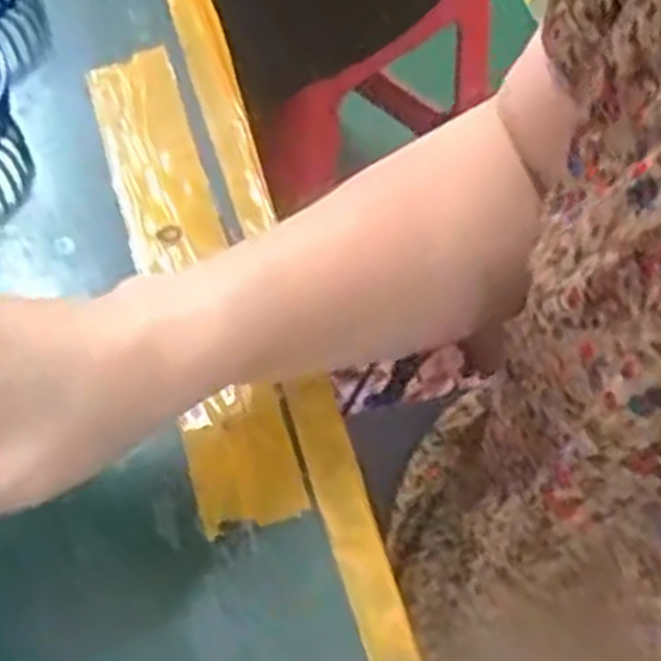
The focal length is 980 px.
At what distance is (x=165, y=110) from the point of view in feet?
1.705

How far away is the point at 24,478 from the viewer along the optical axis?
12.27 inches

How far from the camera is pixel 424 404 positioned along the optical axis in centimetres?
60.8

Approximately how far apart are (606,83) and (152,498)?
21.9 cm

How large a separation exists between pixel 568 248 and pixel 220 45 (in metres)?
0.299

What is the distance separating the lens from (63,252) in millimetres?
462

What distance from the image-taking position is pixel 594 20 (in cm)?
34.5

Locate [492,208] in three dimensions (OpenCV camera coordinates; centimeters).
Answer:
(6.3, -4.6, 39.9)

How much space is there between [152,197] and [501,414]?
20.0cm

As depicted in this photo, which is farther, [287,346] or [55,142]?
[55,142]

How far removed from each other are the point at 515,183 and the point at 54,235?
0.697 ft

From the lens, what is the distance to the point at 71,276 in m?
0.457

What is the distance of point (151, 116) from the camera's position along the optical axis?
0.516 m

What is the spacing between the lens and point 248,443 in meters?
0.418

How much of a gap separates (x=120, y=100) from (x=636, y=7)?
0.984ft

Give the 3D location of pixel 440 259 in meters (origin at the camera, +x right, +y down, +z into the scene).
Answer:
(0.042, -0.026, 0.391)

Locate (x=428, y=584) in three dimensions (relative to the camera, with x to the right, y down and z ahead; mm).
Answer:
(46, 119, 455)

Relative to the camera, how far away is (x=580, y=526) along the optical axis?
31.8 centimetres

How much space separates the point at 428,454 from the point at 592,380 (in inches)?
9.85
